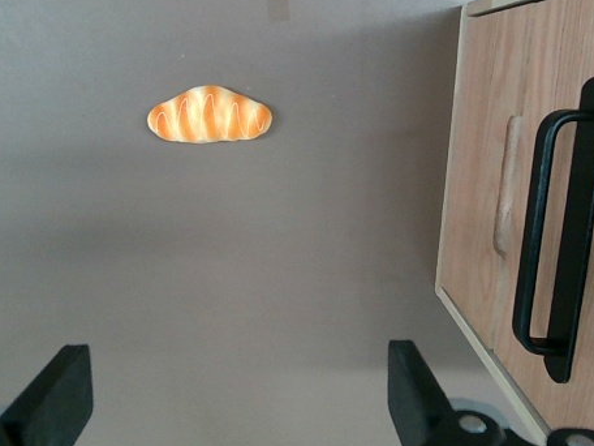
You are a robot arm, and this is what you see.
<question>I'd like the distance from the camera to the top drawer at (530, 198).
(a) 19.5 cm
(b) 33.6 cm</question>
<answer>b</answer>
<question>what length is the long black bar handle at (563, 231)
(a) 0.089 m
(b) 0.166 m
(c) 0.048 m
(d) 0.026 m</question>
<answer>b</answer>
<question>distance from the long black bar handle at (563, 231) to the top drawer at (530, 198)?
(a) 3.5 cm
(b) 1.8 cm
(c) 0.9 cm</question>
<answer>a</answer>
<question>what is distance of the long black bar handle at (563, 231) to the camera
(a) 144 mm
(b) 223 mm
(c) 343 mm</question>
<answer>c</answer>
